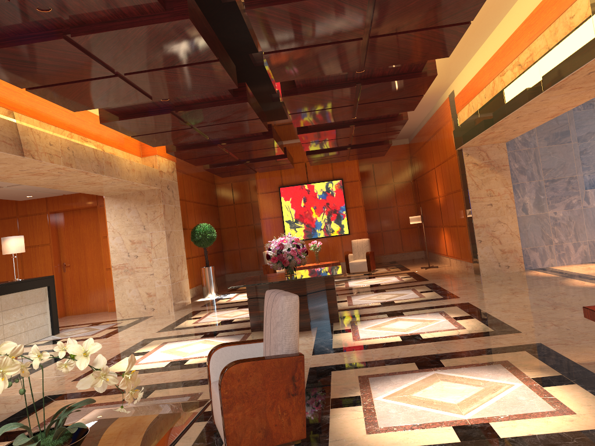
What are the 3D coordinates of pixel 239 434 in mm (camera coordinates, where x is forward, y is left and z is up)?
(3220, 362, -1453)

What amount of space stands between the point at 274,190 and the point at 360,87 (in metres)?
8.93

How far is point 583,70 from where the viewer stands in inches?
221

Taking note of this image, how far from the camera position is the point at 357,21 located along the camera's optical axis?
16.0ft

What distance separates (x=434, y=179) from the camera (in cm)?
1408

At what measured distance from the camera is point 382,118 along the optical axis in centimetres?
997

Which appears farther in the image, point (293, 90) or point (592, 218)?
point (592, 218)

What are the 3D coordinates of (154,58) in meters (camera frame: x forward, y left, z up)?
(5.17, 1.44, 1.44)

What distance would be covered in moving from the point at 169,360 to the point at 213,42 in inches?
151

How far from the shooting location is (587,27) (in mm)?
5226

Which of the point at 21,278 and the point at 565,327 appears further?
the point at 21,278

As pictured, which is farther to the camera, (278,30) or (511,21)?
(511,21)

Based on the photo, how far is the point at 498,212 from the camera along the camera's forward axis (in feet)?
35.6

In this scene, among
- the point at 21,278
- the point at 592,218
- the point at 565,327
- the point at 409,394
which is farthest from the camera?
the point at 21,278

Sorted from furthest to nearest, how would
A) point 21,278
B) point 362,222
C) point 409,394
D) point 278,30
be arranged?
point 362,222, point 21,278, point 278,30, point 409,394

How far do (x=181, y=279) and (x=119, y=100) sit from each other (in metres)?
6.50

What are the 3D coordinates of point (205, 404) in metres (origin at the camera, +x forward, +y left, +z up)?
(2.84, 0.51, -1.12)

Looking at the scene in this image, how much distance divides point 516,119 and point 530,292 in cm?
275

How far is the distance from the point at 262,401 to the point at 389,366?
1995mm

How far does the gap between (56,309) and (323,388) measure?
7494 mm

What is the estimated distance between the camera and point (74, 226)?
13297 millimetres

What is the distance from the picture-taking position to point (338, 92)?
24.1ft

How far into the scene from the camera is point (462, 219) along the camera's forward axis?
11.6 meters
